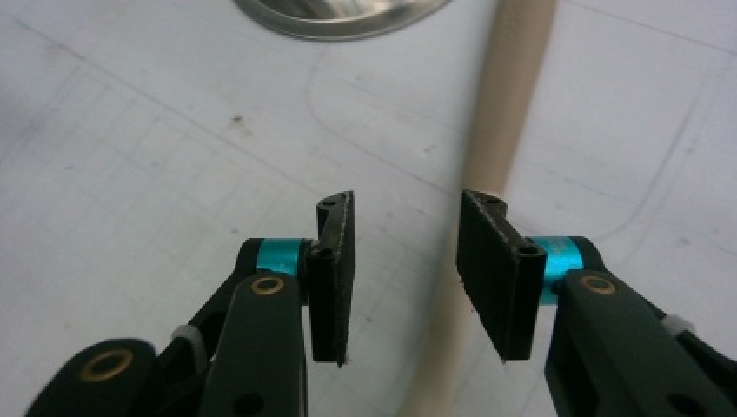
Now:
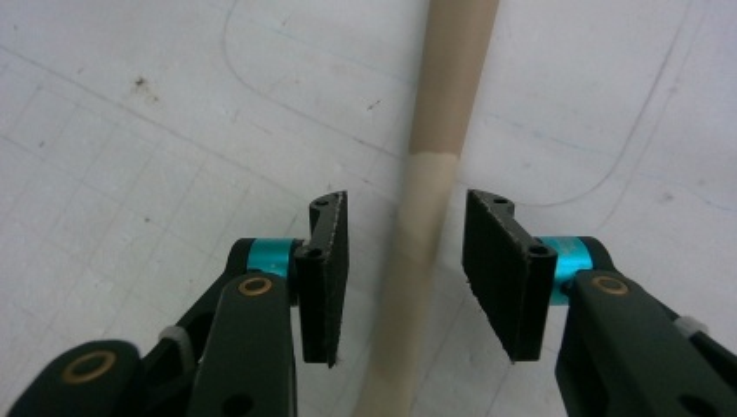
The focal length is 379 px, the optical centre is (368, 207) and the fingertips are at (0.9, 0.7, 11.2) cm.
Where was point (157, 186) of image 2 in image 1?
[244, 204]
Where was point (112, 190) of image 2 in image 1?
[207, 204]
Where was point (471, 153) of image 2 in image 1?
[511, 194]
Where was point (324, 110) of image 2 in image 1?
[387, 150]
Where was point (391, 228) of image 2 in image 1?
[440, 252]
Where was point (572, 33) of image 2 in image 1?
[602, 99]
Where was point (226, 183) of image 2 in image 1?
[302, 205]
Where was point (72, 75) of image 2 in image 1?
[183, 111]
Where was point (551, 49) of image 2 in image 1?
[583, 111]
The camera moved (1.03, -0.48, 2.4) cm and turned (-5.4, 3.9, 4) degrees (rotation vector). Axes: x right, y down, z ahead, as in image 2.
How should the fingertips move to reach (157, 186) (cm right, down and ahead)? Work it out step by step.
In image 1: (244, 204)
Lens distortion: small
Without the rotation = (244, 204) rotated by (5.4, -3.9, -4) degrees = (213, 177)
Shift in x = 213 - 157 = 56 px
Pixels from centre = 213 - 368 = -155 px
Depth = (focal length · move right - pixels from centre · move ahead) / shift = (379 · 1.03 - (-155) · 2.4) / 56 = (390.37 - (-372)) / 56 = 762.37 / 56 = 13.6 cm
Right of the camera = (x - centre x) · depth / focal length = (157 - 368) · 13.6 / 379 = -7.6 cm
Down from the camera = (y - centre y) · depth / focal length = (186 - 207) · 13.6 / 379 = -0.8 cm
Offset = (right, down, depth) - fingertips = (-7.6, -0.8, 13.6) - (0.9, 0.7, 11.2) = (-8.5, -1.5, 2.4) cm
If I closed now, would that point be between the fingertips? no
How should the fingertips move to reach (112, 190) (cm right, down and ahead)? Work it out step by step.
In image 1: (207, 204)
Lens distortion: small
Without the rotation = (207, 204) rotated by (5.4, -3.9, -4) degrees = (174, 180)
Shift in x = 174 - 112 = 62 px
Pixels from centre = 174 - 368 = -194 px
Depth = (focal length · move right - pixels from centre · move ahead) / shift = (379 · 1.03 - (-194) · 2.4) / 62 = (390.37 - (-465.6)) / 62 = 855.97 / 62 = 13.8 cm
Right of the camera = (x - centre x) · depth / focal length = (112 - 368) · 13.8 / 379 = -9.3 cm
Down from the camera = (y - centre y) · depth / focal length = (190 - 207) · 13.8 / 379 = -0.6 cm
Offset = (right, down, depth) - fingertips = (-9.3, -0.6, 13.8) - (0.9, 0.7, 11.2) = (-10.2, -1.3, 2.6) cm
If I closed now, would that point be between the fingertips? no
